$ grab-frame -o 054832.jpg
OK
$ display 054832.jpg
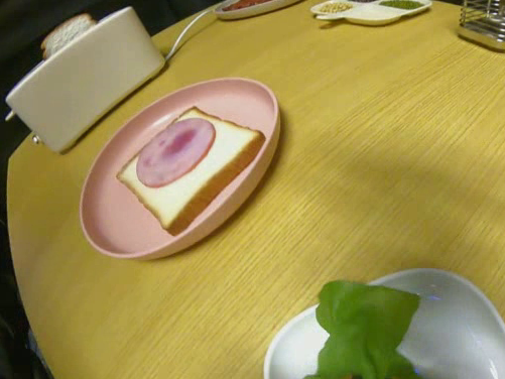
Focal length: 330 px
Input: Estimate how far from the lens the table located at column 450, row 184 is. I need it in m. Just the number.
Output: 0.208
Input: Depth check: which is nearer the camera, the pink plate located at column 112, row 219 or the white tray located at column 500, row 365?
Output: white tray
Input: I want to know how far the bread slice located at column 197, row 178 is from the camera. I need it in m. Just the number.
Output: 0.266
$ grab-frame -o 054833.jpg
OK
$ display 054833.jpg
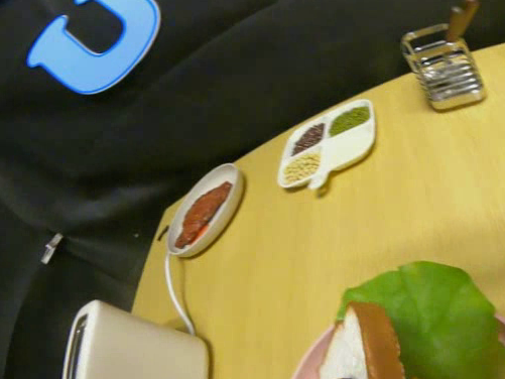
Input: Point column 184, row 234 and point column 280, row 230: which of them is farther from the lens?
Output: point column 184, row 234
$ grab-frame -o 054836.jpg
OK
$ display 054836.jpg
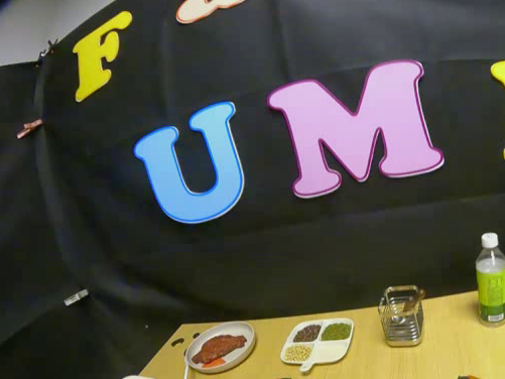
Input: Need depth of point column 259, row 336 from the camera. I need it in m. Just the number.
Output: 0.774
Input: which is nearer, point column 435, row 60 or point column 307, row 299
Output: point column 435, row 60
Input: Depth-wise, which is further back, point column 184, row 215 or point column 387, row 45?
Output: point column 184, row 215
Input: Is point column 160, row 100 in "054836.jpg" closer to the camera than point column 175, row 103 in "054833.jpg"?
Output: No
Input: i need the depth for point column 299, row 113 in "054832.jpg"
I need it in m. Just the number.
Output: 0.320
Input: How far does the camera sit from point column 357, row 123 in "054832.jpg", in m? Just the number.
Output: 0.281
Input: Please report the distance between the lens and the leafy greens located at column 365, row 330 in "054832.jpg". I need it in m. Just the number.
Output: 0.133
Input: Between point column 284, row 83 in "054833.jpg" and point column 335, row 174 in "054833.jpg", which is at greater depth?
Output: point column 284, row 83 in "054833.jpg"
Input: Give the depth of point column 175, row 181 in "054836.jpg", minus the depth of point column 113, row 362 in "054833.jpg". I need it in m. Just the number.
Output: 0.639
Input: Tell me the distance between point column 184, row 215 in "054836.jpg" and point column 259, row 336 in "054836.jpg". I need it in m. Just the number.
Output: 0.421
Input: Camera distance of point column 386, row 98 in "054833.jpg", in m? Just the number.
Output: 0.466
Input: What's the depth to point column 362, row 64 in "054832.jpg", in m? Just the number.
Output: 0.342
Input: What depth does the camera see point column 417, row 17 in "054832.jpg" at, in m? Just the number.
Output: 0.394
